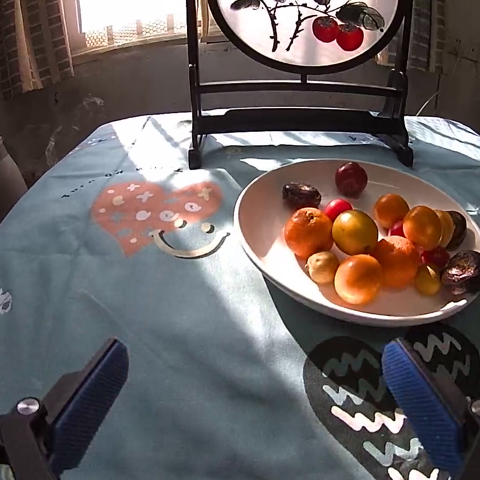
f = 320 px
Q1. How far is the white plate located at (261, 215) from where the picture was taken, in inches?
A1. Roughly 12.8 in.

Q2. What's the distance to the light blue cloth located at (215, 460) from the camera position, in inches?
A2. Roughly 6.3 in.

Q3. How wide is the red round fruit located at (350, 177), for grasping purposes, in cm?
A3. Roughly 3.9 cm.

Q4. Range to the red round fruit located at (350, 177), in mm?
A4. Roughly 355 mm.

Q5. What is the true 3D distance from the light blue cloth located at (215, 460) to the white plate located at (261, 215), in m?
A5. Roughly 0.233 m.

